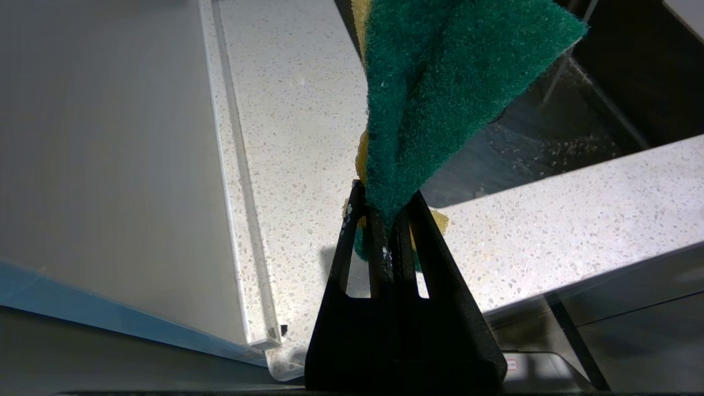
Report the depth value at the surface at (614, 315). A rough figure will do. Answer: 846 millimetres
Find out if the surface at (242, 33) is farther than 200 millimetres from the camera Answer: Yes
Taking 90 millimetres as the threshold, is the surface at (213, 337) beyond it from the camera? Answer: Yes
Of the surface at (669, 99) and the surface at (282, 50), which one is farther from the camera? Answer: The surface at (669, 99)
